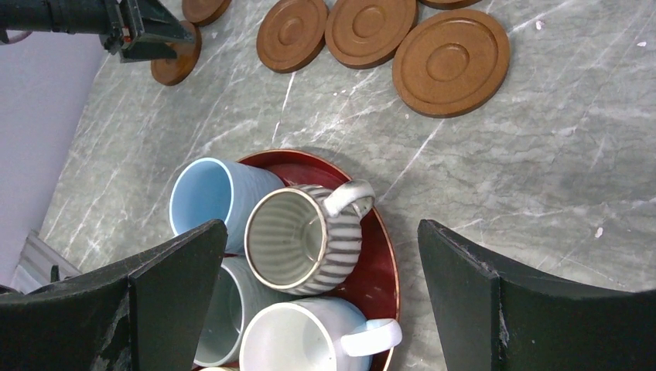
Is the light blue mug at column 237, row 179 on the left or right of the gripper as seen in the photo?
Left.
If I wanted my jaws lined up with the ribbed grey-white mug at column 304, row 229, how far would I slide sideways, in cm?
Left 2.5 cm.
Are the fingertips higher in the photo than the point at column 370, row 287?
Yes.
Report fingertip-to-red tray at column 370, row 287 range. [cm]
19.5 cm.
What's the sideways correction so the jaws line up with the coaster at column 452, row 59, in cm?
Right 12.0 cm.
